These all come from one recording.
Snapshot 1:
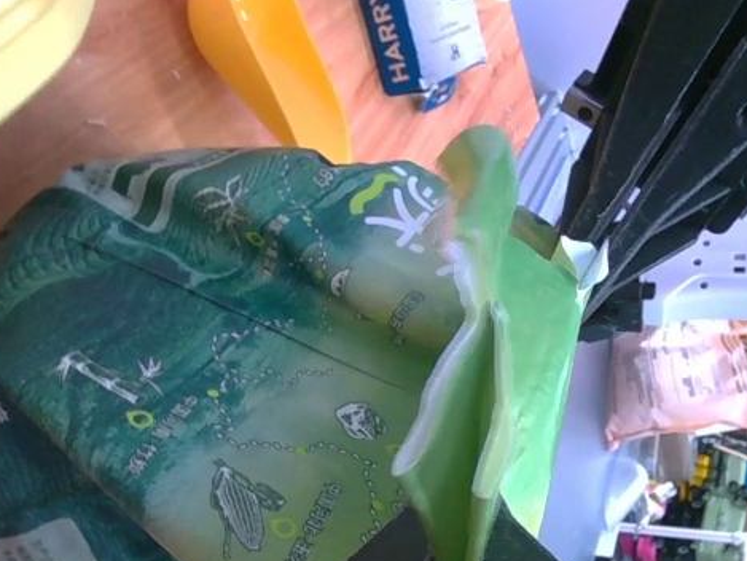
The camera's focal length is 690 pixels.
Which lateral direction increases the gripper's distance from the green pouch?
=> Right.
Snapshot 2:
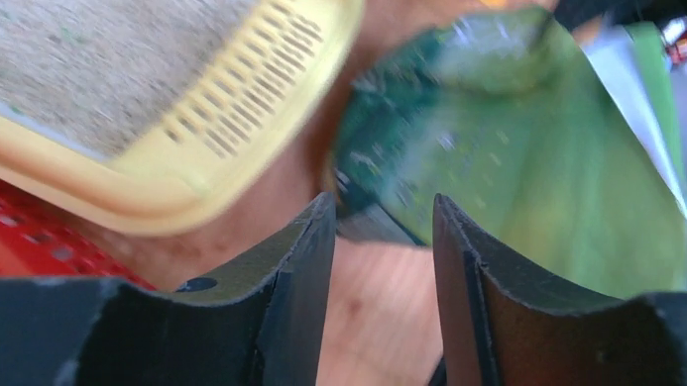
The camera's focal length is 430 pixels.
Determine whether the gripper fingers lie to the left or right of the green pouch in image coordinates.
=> Left.
